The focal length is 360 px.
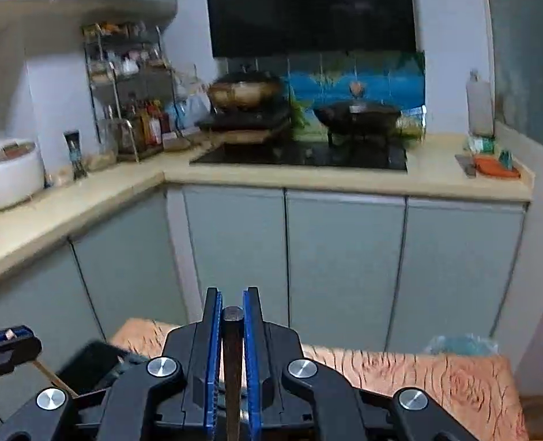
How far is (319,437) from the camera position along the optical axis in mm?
59

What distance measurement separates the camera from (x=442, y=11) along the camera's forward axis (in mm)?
1126

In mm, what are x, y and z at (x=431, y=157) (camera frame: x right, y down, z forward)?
(556, -211, 1124)

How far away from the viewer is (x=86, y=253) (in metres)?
0.883

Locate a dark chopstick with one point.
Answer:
[233, 405]

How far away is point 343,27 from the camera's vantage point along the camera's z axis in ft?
3.931

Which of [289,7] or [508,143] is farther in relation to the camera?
[289,7]

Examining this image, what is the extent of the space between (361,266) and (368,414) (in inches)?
41.28

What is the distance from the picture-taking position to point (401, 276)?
1.045 m

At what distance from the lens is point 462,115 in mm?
1279

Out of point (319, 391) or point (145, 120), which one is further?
point (145, 120)

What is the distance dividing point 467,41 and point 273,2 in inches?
31.66

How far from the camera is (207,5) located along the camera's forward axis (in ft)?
4.264

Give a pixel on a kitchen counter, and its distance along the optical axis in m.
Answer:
[33, 227], 0.757 m

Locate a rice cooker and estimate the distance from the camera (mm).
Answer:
[4, 173], 847 mm

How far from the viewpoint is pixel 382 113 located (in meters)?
1.064

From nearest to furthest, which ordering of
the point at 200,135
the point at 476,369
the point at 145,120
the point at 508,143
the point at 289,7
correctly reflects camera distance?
the point at 476,369 < the point at 508,143 < the point at 289,7 < the point at 145,120 < the point at 200,135

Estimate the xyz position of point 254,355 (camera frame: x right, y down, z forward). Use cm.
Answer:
(-0.4, 3.5, 8.7)

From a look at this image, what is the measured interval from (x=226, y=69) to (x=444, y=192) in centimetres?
110.7

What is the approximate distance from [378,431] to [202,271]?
1282 millimetres
